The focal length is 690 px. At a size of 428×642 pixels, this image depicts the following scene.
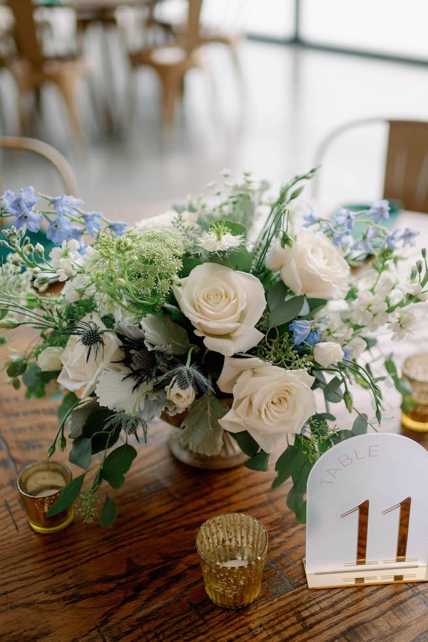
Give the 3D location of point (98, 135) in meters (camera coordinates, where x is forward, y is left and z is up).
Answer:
(4.80, 0.80, 1.28)

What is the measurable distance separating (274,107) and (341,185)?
1.46m

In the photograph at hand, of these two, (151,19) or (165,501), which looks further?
(151,19)

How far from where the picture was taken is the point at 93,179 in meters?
4.01

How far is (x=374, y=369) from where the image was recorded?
1.23 meters

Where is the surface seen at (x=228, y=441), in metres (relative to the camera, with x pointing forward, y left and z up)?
(1.04, -0.02, -0.18)

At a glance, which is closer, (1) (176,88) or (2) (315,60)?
(1) (176,88)

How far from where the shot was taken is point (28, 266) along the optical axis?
880 mm

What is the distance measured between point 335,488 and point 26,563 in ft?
1.37

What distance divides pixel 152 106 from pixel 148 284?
483 centimetres

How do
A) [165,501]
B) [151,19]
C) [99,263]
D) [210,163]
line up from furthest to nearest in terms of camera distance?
[151,19] > [210,163] > [165,501] > [99,263]

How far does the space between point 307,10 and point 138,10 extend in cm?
154

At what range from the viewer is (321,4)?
20.5 feet

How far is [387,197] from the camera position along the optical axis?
6.68ft

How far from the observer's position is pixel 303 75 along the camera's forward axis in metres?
5.59

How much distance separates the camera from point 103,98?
15.8 ft

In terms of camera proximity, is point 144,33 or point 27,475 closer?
point 27,475

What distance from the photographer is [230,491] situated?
101 centimetres

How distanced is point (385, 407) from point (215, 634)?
1.61ft

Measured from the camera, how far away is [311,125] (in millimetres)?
4593

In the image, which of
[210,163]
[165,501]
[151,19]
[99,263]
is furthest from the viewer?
[151,19]

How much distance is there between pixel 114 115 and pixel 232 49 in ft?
3.27

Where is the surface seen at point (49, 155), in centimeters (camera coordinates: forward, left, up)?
(190, 45, 45)
